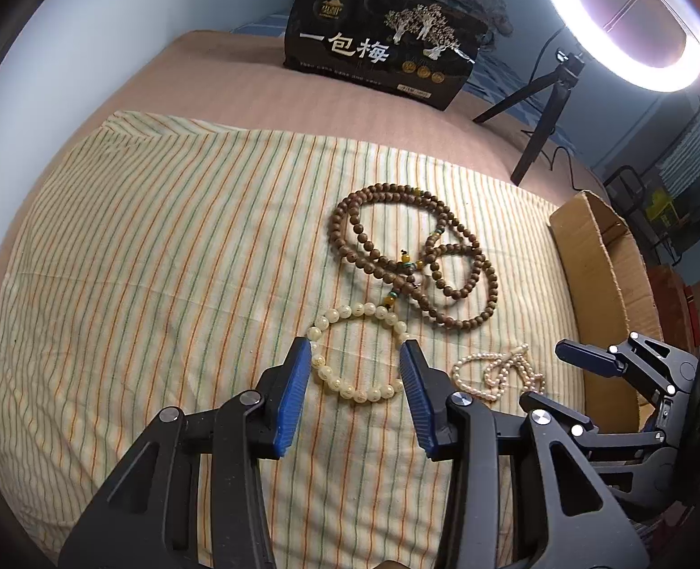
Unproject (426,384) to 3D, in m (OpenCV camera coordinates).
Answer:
(0.026, 0.034, 0.087)

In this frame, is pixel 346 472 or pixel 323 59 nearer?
pixel 346 472

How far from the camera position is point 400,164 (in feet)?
0.73

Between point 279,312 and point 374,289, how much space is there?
2.28 inches

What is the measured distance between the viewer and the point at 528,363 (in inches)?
6.81

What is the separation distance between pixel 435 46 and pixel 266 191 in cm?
27.8

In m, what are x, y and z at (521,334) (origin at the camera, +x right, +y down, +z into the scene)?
(0.132, 0.039, 0.182)

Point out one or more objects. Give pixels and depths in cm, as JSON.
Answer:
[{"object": "striped cloth", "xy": [173, 244], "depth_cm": 14.2}]

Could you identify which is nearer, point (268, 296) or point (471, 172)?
point (268, 296)

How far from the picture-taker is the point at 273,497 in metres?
0.11

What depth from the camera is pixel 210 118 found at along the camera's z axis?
7.91 inches

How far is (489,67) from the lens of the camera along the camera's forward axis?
665 mm

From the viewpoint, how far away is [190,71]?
0.764ft

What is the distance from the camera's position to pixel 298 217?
17.3 centimetres

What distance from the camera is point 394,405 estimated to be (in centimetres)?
14.2

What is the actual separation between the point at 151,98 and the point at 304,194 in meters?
0.24

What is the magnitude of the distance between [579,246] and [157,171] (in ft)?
1.25
